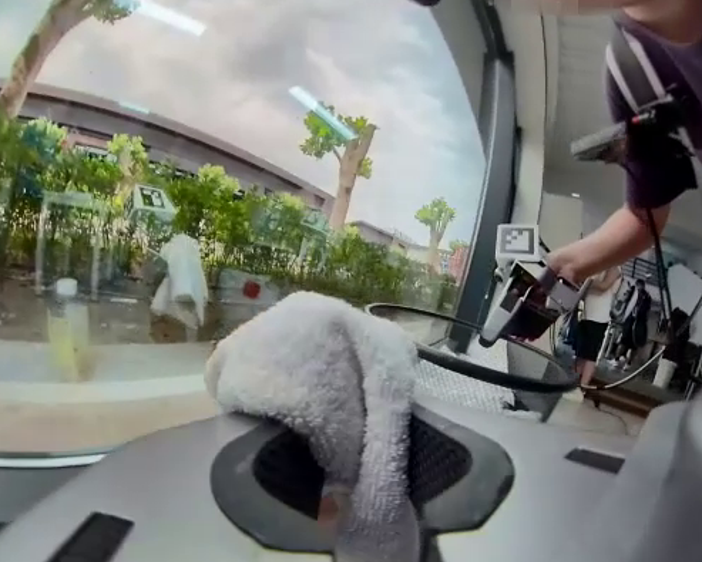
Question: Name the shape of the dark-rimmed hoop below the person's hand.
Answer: Round, like a ring

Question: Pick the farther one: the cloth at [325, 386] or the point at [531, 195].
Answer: The point at [531, 195].

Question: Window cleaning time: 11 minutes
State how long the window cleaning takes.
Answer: 11 minutes

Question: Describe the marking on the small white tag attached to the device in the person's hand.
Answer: It has a black-and-white pattern of blocky squares, like a fiducial marker.

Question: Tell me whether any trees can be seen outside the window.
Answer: Yes, there are trees.

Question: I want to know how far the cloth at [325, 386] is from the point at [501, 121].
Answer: 63.3 inches.

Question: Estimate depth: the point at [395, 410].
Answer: 2.9 inches.

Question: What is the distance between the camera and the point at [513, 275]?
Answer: 10.4 inches.

